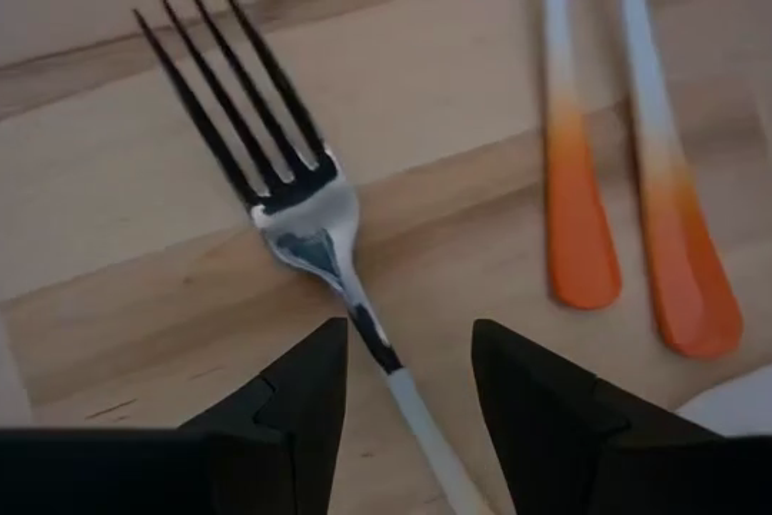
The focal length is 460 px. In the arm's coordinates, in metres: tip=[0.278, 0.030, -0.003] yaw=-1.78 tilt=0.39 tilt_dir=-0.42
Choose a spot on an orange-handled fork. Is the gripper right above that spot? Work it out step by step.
Orange-handled fork: pixel (328, 258)
Spot straight below the gripper: (408, 336)
Offset right in the image ≈ -0.021 m
Offset up in the image ≈ 0.020 m
Image right, in the arm's axes = (cos(yaw), sin(yaw)) = (cos(-1.78), sin(-1.78)) = (-0.208, -0.978)
Image up, in the arm's axes = (-sin(yaw), cos(yaw)) = (0.978, -0.208)
Move = offset right · image right + offset up · image up = -0.021 · (-0.208, -0.978) + 0.020 · (0.978, -0.208) = (0.024, 0.016) m
Target = tip + move = (0.278, 0.030) + (0.024, 0.016) = (0.302, 0.046) m
Length of the move = √(0.024² + 0.016²) = 0.029 m
Lined up (within 0.02 m)? 0.029 ≥ 0.02, so no
